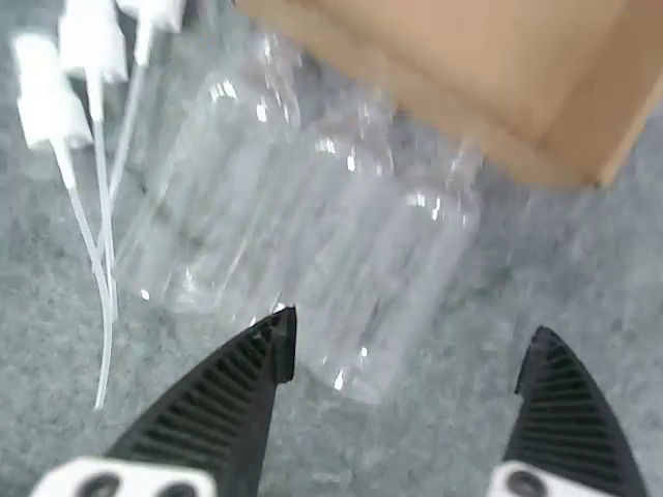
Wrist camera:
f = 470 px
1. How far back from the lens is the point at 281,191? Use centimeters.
20.5
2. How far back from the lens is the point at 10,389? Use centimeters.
20.6
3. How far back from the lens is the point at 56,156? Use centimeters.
19.8
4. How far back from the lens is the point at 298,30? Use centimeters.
17.7
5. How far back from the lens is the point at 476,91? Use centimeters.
21.3
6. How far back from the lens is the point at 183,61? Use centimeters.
19.8
